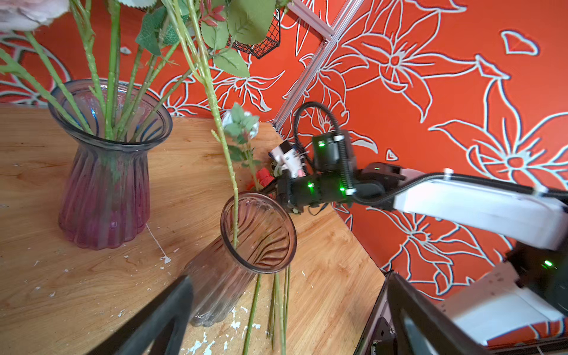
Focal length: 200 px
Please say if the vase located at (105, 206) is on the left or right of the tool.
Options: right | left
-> left
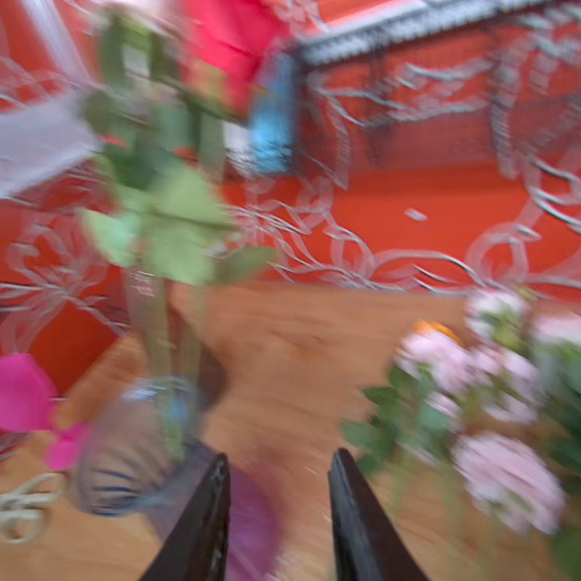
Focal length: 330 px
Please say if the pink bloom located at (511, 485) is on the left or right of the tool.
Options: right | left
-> right
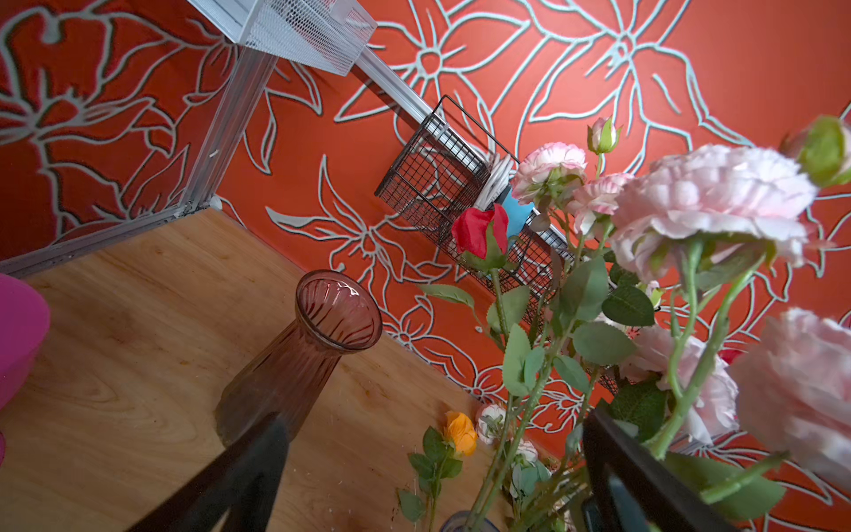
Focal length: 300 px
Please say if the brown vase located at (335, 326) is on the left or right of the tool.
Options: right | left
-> left
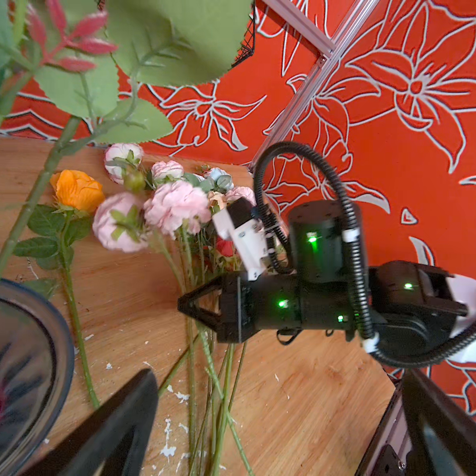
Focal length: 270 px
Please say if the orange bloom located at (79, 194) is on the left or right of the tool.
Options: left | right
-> left
